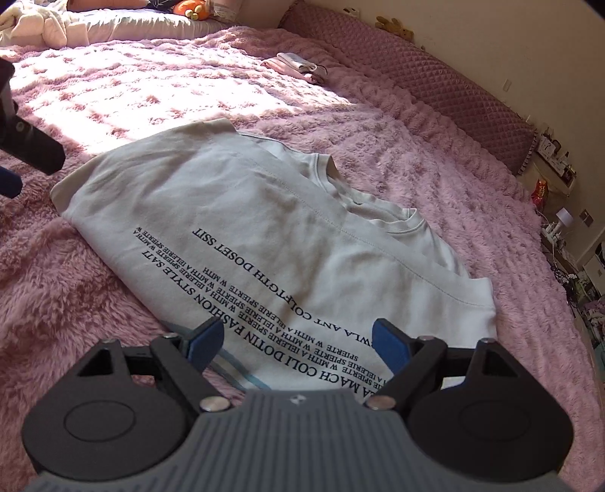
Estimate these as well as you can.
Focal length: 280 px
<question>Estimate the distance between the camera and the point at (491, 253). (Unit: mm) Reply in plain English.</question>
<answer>It's about 471 mm away.</answer>
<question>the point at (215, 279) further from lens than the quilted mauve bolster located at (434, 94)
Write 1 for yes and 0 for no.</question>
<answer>0</answer>
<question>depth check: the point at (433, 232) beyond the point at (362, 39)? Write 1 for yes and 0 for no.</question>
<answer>0</answer>
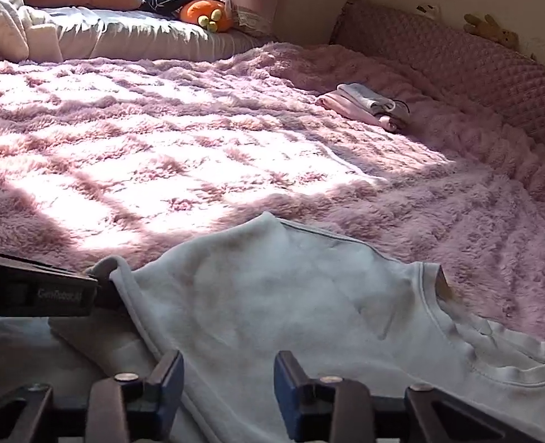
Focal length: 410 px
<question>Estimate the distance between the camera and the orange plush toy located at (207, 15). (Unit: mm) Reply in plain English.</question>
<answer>It's about 1503 mm away.</answer>
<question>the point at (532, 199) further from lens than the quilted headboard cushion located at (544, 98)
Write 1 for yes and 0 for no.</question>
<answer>0</answer>
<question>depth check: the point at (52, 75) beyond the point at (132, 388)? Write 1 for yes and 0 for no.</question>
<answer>1</answer>
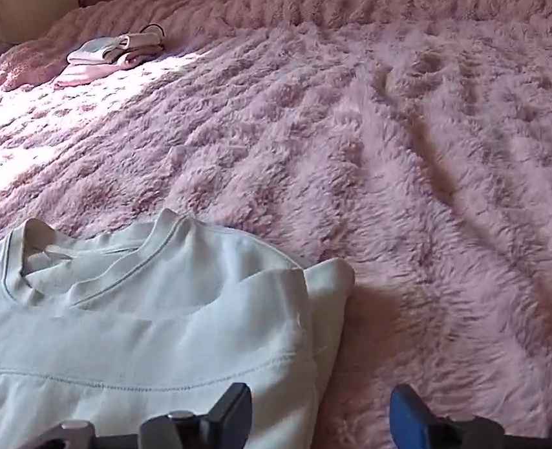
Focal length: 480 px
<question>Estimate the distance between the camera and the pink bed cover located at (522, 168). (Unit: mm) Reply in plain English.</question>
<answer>It's about 397 mm away.</answer>
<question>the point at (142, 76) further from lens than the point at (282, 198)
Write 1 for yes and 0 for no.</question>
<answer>1</answer>
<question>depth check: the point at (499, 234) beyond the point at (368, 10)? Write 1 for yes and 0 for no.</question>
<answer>0</answer>
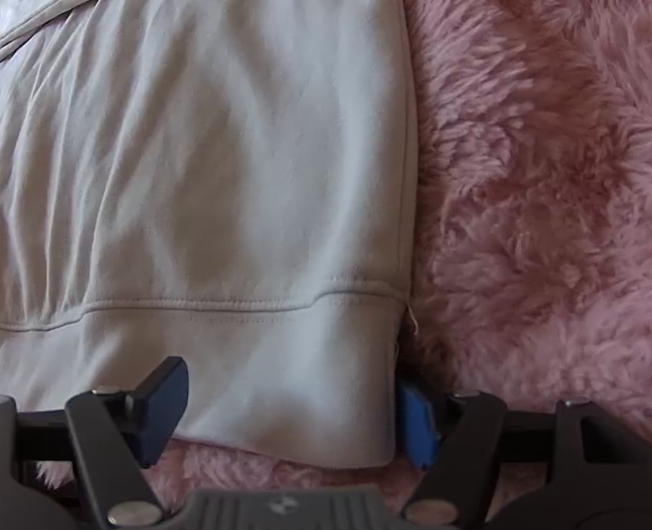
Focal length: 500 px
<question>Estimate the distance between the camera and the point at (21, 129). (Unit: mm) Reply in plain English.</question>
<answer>It's about 285 mm away.</answer>
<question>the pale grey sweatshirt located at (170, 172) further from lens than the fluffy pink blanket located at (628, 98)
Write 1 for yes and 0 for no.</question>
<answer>1</answer>
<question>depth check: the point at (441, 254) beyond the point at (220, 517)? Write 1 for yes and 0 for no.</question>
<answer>1</answer>
